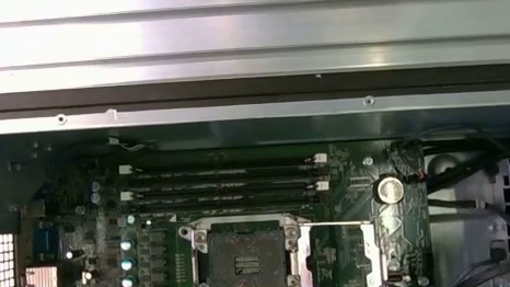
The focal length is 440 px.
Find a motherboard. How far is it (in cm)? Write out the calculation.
Position in the image: (135, 231)
Edges: (24, 277), (431, 268)
Apparent span = sqrt((431 - 24)**2 + (277 - 268)**2) = 407 px
True span ~ 30.0 cm
Depth = focal length * true span / apparent span = 440 * 30.0 / 407 = 32.4 cm
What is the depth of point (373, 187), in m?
0.336
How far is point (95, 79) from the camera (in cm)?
37.1
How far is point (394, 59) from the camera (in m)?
0.365
